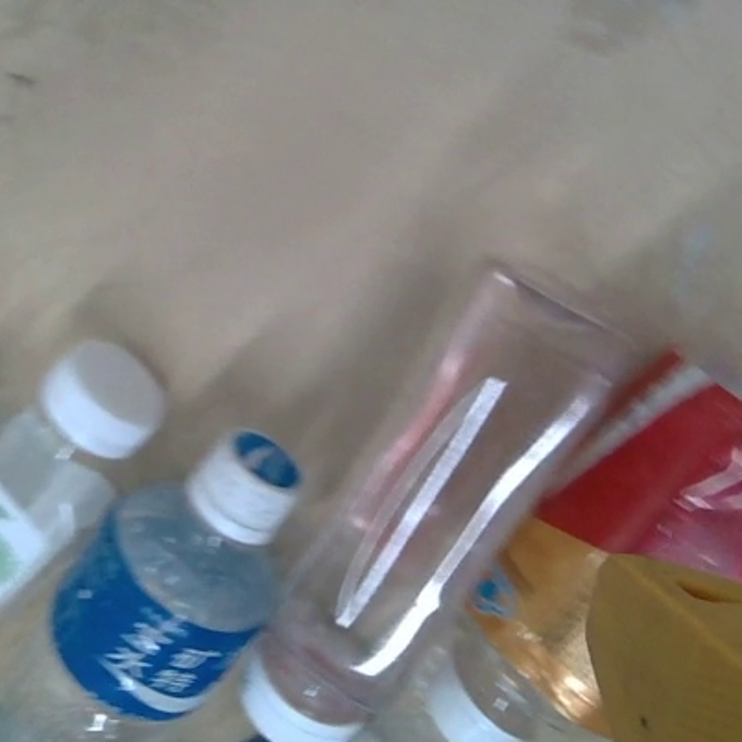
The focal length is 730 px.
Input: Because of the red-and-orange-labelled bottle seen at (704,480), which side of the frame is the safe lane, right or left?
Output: left
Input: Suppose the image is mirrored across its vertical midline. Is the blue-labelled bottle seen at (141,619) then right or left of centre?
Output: right
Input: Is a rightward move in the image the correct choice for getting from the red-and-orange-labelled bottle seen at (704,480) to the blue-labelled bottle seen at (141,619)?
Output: no
